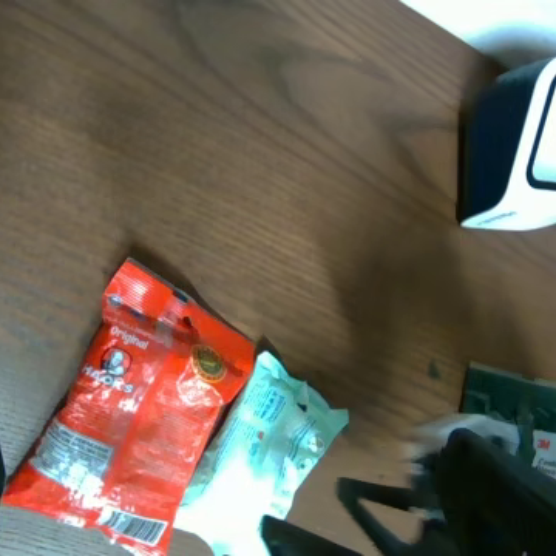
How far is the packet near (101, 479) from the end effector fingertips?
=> 22.8cm
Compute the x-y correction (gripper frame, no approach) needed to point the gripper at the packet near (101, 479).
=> 6.8cm left and 16.5cm down
